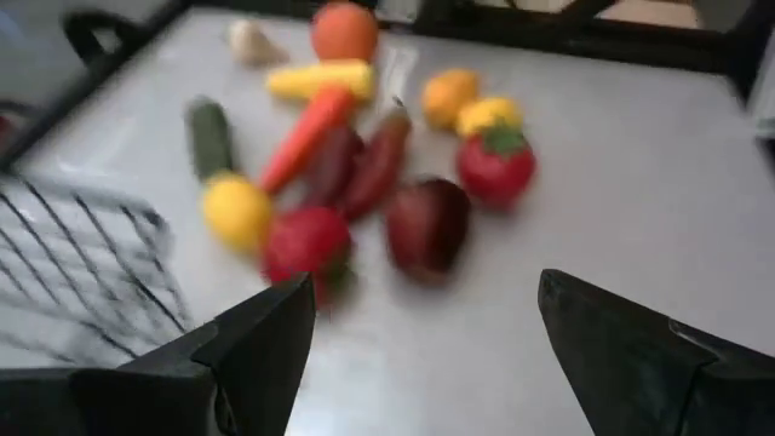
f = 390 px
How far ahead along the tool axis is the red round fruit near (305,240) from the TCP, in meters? 0.135 meters.
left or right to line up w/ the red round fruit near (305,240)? Left.
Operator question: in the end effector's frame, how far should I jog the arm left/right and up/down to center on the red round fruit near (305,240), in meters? 0.065 meters left, 0.042 meters down.
